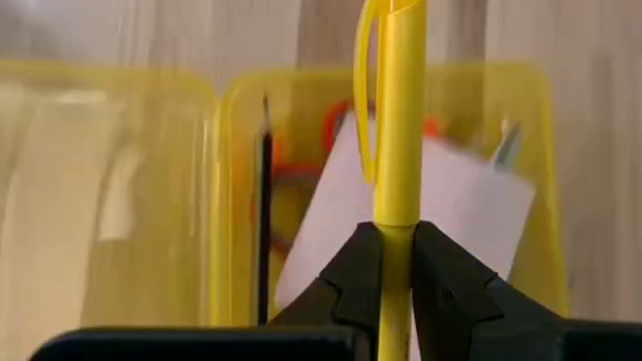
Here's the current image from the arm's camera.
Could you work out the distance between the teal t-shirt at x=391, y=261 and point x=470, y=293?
I can't see the teal t-shirt here.
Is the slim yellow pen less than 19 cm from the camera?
Yes
